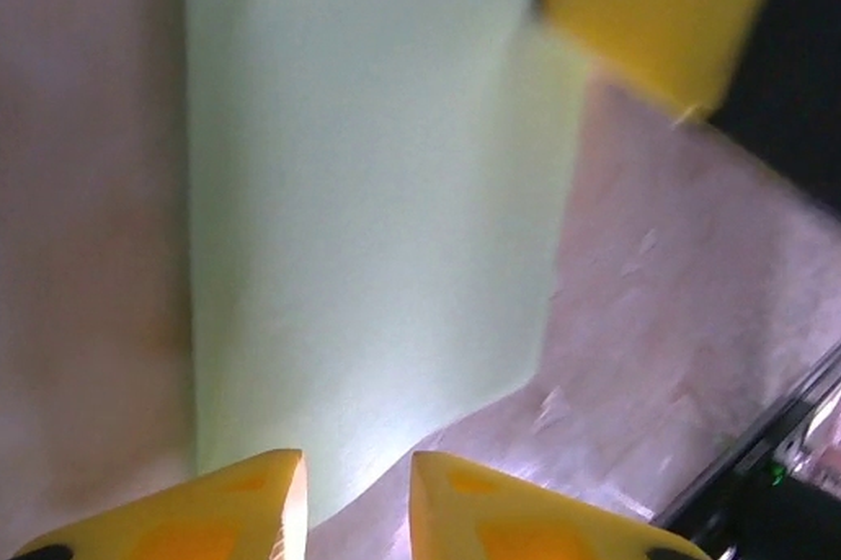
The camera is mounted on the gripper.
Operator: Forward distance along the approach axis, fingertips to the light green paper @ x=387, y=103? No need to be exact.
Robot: roughly 0.04 metres
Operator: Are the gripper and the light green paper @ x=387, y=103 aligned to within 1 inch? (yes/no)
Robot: no
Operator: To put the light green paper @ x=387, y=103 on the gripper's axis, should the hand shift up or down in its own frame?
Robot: up
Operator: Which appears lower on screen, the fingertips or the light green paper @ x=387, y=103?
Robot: the fingertips
